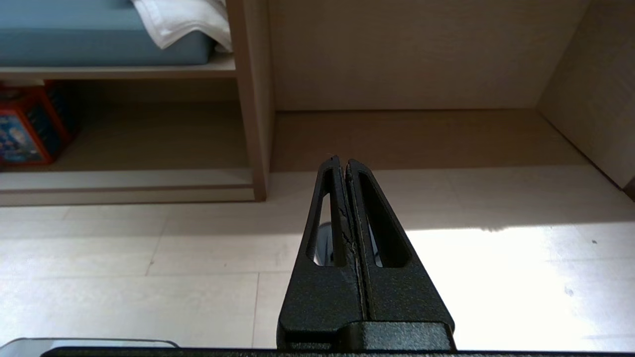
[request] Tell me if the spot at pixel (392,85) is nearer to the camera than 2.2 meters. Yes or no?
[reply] Yes.
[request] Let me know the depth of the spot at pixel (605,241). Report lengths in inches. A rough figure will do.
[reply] 36 inches from the camera.
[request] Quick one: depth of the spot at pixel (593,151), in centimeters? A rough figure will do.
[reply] Looks like 116 centimeters.
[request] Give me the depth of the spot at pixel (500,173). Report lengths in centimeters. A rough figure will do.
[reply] It's 111 centimeters away.
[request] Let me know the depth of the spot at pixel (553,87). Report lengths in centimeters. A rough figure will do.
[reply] Approximately 132 centimeters.
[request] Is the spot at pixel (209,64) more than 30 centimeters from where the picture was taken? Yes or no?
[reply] Yes.
